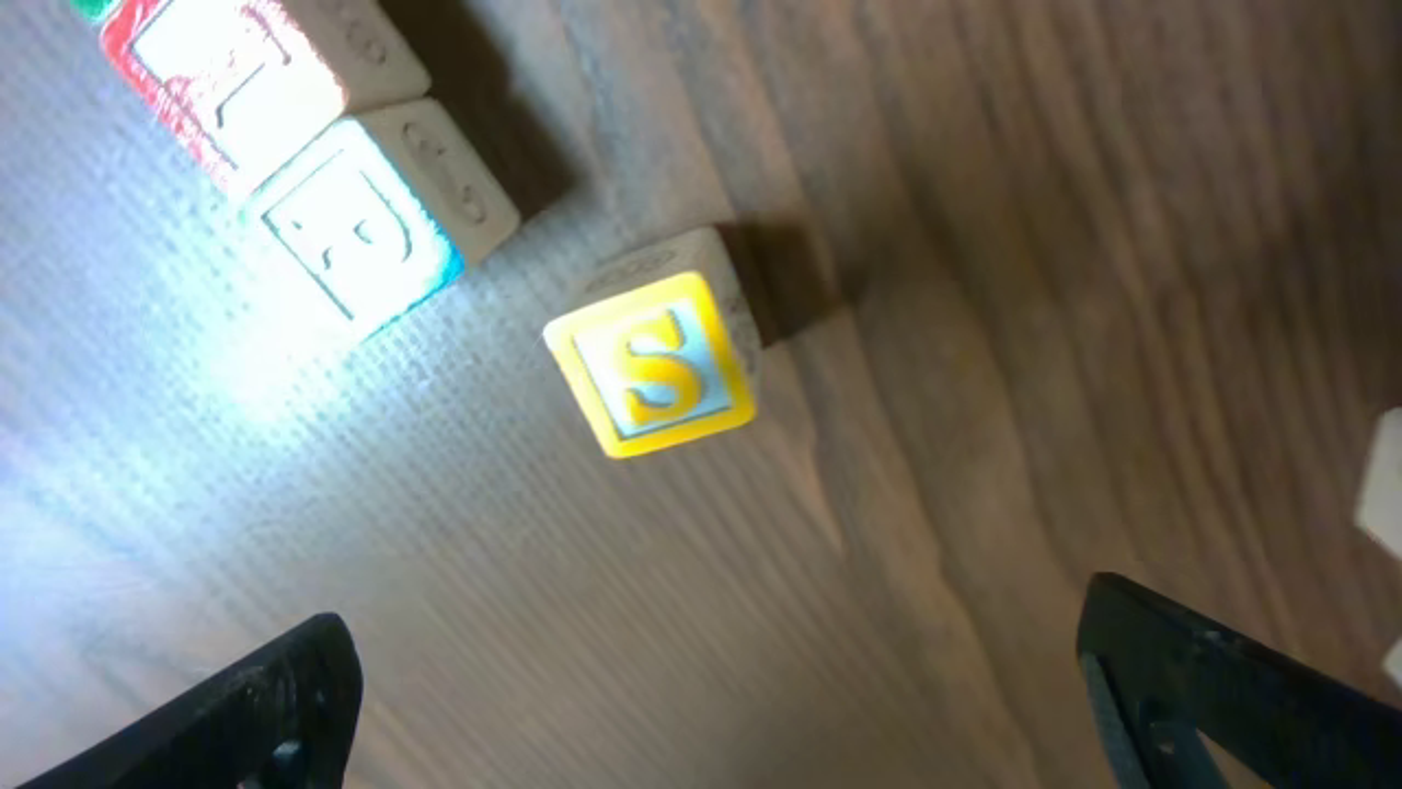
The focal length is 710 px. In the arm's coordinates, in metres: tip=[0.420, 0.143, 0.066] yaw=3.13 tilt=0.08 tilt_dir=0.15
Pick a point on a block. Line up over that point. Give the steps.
Block: at (653, 340)
Going straight down, the gripper lands at: (720, 406)
Gap right in the picture: about -0.009 m
Gap up in the picture: about 0.028 m
Picture right, in the arm's axes = (cos(yaw), sin(yaw)) = (cos(3.13), sin(3.13)) = (-1.000, 0.012)
Picture up, in the arm's axes = (-sin(yaw), cos(yaw)) = (-0.012, -1.000)
Move = gap right * picture right + gap up * picture up = -0.009 * (-1.000, 0.012) + 0.028 * (-0.012, -1.000) = (0.009, -0.028) m
Goal = tip + move = (0.420, 0.143) + (0.009, -0.028) = (0.429, 0.115) m
Distance to move = sqrt(0.009^2 + (-0.028)^2) = 0.029 m
Lined up already (within 0.02 m)? 0.029 >= 0.02, so no
